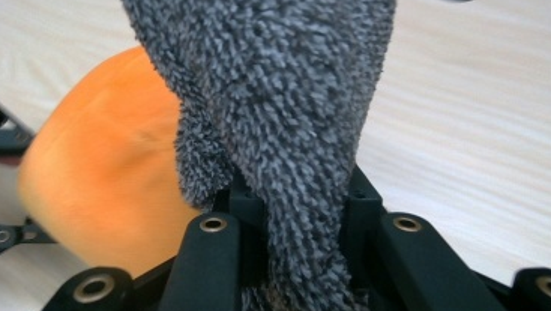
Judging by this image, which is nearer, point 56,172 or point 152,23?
point 152,23

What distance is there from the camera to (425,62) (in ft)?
0.883

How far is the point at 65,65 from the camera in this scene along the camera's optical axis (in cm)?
28.2

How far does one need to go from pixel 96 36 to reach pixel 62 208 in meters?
0.235

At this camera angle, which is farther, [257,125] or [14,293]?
[14,293]

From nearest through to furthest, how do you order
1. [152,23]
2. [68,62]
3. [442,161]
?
[152,23] → [442,161] → [68,62]

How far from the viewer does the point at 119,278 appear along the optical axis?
60mm

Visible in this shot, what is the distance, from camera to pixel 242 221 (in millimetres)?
78

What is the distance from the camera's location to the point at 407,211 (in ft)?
0.670

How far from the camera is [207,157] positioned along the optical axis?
0.091m

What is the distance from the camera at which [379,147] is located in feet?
0.750

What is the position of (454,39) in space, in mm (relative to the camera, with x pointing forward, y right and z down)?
(282, 152, -99)

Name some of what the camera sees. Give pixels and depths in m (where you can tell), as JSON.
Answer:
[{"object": "orange plush", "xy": [102, 158]}, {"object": "grey cloth", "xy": [275, 68], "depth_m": 0.070}]

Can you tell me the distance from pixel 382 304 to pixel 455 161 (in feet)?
0.595

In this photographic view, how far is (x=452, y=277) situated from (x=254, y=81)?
2.08 inches

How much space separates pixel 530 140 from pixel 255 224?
0.235 meters

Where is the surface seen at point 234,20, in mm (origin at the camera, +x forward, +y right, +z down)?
(70, -9, -29)

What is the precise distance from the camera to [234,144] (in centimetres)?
7.8
